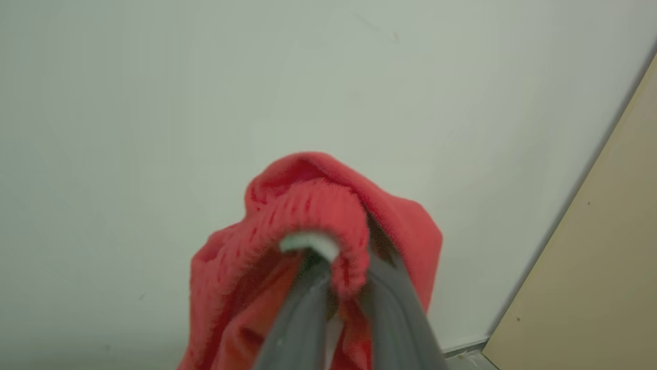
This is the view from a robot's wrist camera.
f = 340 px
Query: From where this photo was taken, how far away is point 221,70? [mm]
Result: 468 mm
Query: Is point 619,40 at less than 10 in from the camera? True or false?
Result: false
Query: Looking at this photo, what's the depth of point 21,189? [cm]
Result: 39 cm
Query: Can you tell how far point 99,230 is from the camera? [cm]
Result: 45 cm
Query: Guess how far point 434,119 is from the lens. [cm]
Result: 67 cm
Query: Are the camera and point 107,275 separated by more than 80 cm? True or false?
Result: false
